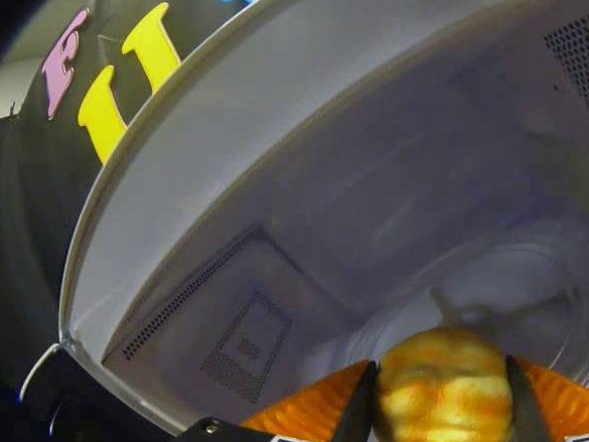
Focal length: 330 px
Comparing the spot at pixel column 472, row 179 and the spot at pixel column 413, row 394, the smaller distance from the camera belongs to the spot at pixel column 413, row 394.
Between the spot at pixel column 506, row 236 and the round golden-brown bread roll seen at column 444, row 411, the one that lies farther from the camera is the spot at pixel column 506, row 236.
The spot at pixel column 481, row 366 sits 10.1cm from the camera.
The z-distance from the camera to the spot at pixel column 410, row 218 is 26.8cm.
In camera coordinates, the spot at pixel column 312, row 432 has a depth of 8.1cm.
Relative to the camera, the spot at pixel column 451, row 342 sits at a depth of 12.1cm.
